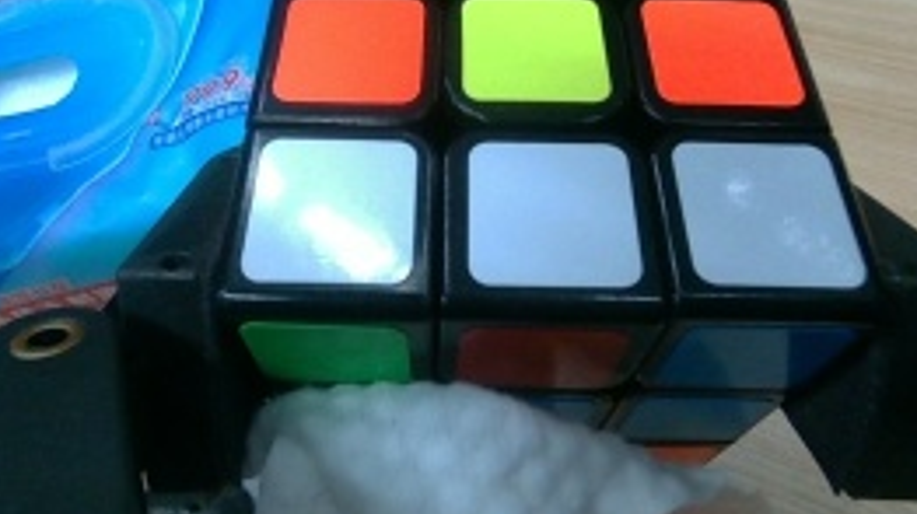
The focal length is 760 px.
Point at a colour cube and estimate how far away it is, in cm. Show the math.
Location: (551, 222)
Edges: (256, 92), (855, 201)
Size in the image = sqrt((855 - 256)^2 + (201 - 92)^2) = 609 px
Real size ≈ 6.2 cm
Depth = focal length * real size / size in the image = 760 * 6.2 / 609 = 7.7 cm
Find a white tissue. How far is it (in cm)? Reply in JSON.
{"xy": [414, 501], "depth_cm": 7.3}
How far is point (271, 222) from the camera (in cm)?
7.3
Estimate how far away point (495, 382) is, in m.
0.080
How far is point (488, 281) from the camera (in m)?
0.070
